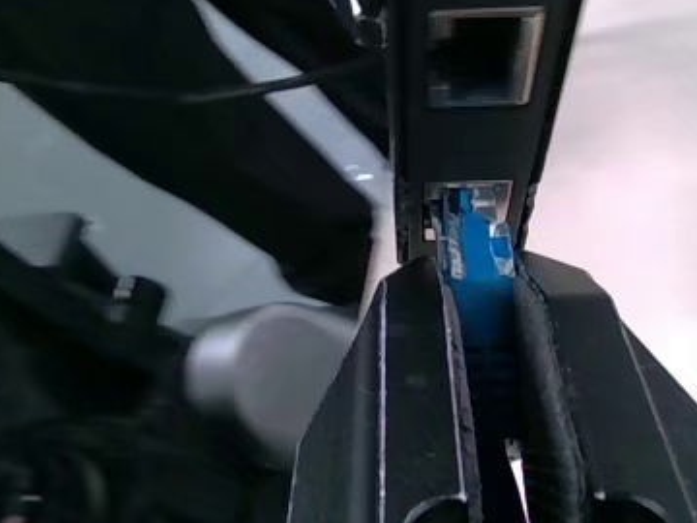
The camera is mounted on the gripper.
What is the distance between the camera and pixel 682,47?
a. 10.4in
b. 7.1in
a
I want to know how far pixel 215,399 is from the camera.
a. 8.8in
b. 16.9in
b
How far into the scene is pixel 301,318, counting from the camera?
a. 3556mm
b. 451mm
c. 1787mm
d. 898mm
b
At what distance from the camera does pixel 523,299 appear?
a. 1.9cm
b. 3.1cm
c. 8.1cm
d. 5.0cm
c
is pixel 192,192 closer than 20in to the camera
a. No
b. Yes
a
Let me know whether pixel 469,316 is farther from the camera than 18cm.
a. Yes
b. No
b
